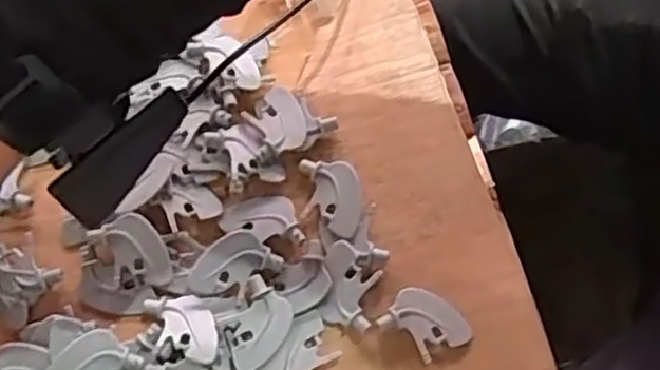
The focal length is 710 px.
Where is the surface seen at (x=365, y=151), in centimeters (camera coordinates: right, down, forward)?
(2.1, -2.0, 41.8)

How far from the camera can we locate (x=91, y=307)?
1.261 feet

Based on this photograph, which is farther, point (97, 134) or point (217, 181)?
point (217, 181)

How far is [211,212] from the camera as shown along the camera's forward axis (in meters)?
0.400

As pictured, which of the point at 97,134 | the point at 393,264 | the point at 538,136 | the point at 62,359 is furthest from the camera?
the point at 538,136

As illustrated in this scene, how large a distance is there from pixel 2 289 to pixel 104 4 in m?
0.191

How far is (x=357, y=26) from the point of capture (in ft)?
1.462

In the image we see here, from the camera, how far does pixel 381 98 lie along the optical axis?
430mm

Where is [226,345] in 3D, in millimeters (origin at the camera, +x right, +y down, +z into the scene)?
(-54, 84, 373)

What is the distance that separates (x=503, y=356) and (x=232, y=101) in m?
0.208

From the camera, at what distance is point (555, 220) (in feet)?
2.284

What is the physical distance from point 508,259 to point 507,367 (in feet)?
0.192

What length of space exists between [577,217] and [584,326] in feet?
0.339

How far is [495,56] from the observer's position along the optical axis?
569 mm

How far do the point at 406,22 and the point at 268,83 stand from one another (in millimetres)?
96

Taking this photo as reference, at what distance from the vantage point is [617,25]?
0.529m

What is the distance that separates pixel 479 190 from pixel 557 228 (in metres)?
0.313

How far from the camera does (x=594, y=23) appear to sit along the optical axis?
0.532 m

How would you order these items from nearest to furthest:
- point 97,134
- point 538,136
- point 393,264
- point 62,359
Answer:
point 97,134, point 62,359, point 393,264, point 538,136

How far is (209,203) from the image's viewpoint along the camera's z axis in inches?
15.81

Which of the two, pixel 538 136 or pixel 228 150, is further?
pixel 538 136

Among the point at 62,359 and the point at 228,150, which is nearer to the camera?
the point at 62,359

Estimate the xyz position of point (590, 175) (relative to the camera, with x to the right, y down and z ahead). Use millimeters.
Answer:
(252, -9, 694)
